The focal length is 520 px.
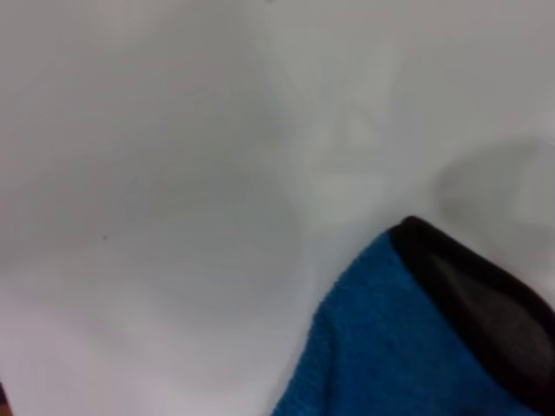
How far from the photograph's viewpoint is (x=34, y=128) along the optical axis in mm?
191

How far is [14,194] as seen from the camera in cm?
19.3

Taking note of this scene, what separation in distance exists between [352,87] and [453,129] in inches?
1.56

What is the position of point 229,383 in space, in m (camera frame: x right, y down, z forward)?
(-0.020, 0.066, 0.198)

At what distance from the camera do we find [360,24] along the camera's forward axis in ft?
0.618

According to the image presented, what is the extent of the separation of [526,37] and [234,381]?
0.538 feet

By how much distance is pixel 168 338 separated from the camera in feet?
0.646

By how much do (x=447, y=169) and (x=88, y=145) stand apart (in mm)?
130

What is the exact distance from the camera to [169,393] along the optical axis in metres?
0.199

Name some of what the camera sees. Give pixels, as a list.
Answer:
- blue rag (398, 347)

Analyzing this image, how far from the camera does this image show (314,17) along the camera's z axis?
18.8 centimetres

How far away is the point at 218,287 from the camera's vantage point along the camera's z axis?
0.641 feet

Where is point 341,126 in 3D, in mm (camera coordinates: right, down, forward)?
(21, -30, 191)

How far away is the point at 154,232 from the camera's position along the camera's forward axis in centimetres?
19.4

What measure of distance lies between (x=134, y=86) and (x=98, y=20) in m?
0.026
